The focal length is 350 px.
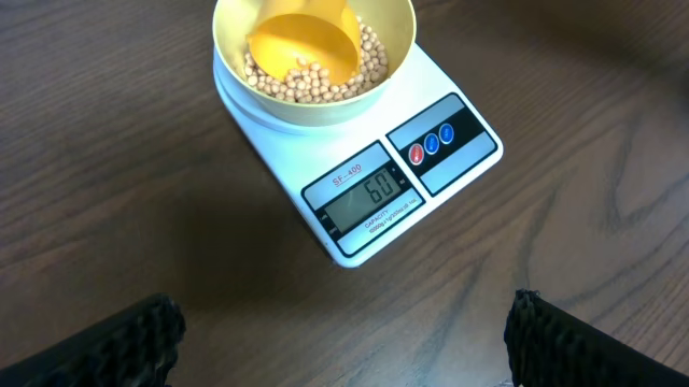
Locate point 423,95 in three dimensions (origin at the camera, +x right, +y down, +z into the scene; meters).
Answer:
(0.057, -0.074, 0.262)

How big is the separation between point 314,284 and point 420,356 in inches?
3.20

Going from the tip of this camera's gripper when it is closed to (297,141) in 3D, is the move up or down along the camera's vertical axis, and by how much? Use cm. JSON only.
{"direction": "up", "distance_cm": 7.0}

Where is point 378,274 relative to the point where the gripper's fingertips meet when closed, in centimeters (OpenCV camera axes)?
(2.2, 2.1, 14.2)

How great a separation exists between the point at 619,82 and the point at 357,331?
30.7 centimetres

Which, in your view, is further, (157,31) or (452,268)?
(157,31)

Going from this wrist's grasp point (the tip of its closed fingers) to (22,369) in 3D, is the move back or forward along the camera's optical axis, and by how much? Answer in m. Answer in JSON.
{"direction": "back", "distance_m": 0.039}

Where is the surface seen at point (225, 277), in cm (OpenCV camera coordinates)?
(-8.1, 5.6, 23.2)

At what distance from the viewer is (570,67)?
306mm

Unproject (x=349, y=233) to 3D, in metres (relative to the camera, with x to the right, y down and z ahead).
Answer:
(0.001, 0.026, 0.229)

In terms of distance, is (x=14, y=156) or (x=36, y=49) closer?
(x=14, y=156)

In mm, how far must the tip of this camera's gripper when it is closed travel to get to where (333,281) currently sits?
141

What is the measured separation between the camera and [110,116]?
26.9 centimetres

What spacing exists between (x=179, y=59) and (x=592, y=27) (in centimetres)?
37.4

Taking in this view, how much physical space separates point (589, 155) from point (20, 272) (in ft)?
1.37

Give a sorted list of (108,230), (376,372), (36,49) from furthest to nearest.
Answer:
(36,49)
(108,230)
(376,372)

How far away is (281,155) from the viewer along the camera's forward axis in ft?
0.79

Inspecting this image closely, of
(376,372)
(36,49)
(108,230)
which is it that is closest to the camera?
(376,372)

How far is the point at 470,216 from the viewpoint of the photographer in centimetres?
25.4

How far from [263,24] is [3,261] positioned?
0.758ft

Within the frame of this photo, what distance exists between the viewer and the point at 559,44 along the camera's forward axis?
314mm

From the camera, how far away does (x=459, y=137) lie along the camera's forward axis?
0.840 feet

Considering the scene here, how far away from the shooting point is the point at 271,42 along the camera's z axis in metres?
0.22

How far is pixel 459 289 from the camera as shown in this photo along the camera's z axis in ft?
0.77

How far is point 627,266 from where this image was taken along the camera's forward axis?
247 mm

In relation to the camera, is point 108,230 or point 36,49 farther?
point 36,49

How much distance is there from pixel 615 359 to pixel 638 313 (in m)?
0.23
